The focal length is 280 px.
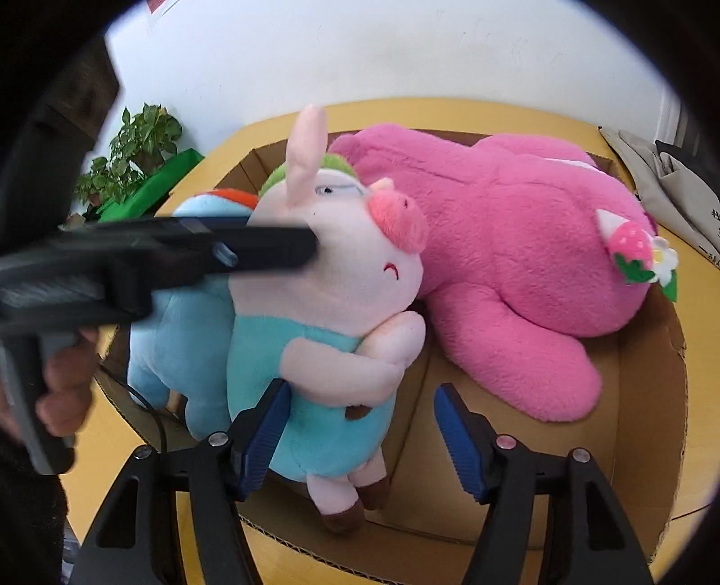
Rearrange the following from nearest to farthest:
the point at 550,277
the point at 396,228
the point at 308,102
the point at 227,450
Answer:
the point at 227,450 → the point at 396,228 → the point at 550,277 → the point at 308,102

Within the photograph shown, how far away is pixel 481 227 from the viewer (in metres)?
0.17

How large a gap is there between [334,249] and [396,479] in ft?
0.52

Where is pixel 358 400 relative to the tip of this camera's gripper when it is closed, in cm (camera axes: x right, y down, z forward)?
(-0.3, 0.2, -1.3)

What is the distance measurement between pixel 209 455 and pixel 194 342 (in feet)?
0.33

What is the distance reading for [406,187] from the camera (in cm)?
17.5

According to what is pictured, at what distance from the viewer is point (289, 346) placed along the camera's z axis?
11.8 cm

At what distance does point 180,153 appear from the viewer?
2.910 feet

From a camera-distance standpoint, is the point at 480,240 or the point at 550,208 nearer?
the point at 550,208

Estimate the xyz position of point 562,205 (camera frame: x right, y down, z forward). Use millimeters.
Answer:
(124, -66, 130)

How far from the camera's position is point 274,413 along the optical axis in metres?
0.10

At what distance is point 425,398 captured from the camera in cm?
19.6

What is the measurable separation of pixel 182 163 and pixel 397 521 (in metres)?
1.33

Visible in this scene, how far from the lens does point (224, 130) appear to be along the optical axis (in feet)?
2.64

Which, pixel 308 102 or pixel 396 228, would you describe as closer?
pixel 396 228

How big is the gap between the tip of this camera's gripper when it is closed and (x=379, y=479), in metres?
0.06

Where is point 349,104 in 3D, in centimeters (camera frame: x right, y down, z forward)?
(-3.7, -58.7, 62.4)

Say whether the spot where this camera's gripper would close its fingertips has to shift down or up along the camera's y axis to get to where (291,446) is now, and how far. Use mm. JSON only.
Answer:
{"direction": "down", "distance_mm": 28}

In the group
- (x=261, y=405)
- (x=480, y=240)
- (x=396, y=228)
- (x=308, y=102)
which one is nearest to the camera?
(x=261, y=405)

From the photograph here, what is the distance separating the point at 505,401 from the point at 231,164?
719 mm

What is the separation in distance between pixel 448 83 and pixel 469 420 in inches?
29.73

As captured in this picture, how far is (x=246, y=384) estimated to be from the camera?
0.12 m

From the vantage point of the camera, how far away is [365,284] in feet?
0.38

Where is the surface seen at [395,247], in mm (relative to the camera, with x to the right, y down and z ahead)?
(15, -29, 122)

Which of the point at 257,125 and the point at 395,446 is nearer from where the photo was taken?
the point at 395,446

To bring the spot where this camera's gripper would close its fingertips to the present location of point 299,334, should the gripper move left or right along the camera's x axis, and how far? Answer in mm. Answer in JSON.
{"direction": "left", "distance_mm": 29}
